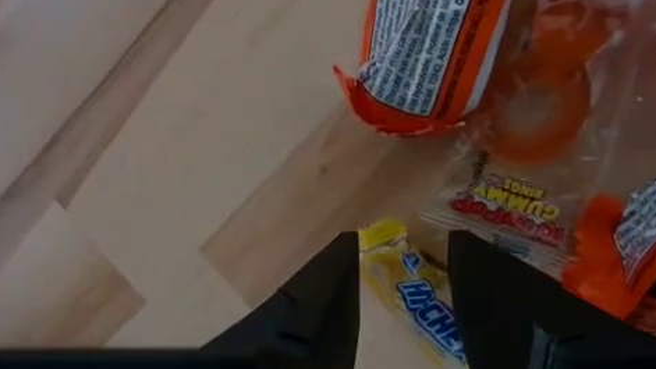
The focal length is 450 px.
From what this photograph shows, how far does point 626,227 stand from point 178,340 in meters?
0.13

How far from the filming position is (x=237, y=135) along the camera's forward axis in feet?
0.42

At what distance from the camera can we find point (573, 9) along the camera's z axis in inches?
3.63

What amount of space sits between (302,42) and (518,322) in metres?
0.08

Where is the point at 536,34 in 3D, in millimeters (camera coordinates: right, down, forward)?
(45, -33, 94)

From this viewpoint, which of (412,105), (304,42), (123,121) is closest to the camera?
(412,105)

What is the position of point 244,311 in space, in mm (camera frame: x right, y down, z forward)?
(-25, 38, 140)

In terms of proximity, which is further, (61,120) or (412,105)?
(61,120)

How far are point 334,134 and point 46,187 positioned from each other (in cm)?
10.1

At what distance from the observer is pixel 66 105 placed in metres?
0.14

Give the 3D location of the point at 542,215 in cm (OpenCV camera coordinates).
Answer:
(5.0, 0.7, 10.1)

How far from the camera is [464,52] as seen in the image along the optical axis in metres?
0.09

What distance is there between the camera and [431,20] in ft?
0.28

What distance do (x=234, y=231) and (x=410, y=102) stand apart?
6.9cm

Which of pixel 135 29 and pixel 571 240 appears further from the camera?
pixel 135 29

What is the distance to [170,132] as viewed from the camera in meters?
0.13

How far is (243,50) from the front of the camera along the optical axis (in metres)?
0.12

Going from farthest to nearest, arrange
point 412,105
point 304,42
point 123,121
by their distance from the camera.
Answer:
point 123,121 > point 304,42 > point 412,105

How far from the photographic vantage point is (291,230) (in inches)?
5.08

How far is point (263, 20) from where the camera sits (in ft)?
0.39

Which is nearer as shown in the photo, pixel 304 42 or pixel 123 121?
pixel 304 42

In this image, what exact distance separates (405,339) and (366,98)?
2.76 inches
